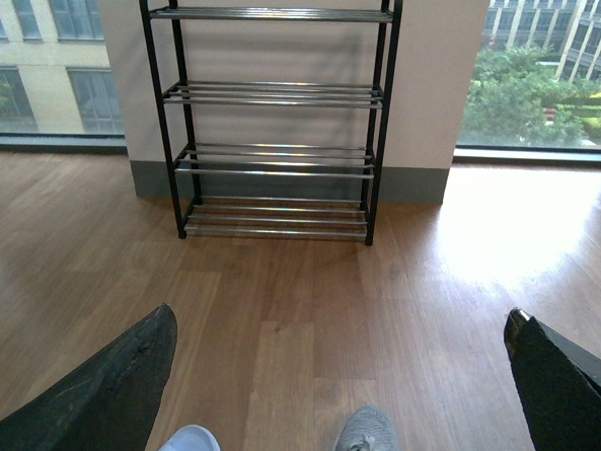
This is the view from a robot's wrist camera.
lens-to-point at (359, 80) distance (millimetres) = 1025
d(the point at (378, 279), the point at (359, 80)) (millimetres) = 502
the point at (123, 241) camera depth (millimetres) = 1013
